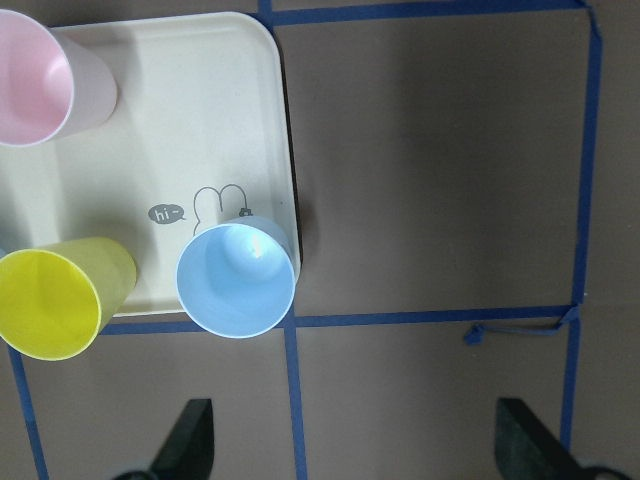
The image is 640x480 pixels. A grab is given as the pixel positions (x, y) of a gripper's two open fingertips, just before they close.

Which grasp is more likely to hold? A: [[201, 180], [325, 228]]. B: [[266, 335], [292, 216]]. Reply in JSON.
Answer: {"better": "B", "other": "slips"}

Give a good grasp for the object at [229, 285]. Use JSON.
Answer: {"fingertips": [[184, 236], [298, 300]]}

